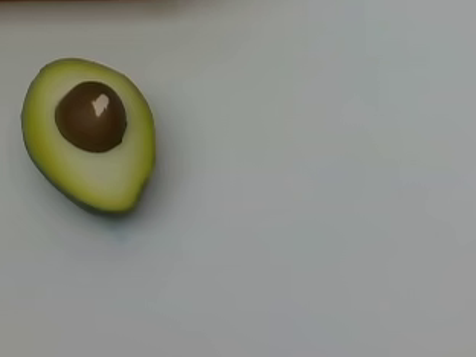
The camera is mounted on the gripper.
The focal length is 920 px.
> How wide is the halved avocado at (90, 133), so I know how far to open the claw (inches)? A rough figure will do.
3 inches or so.
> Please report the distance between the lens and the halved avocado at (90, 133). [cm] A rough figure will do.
Its depth is about 44 centimeters.
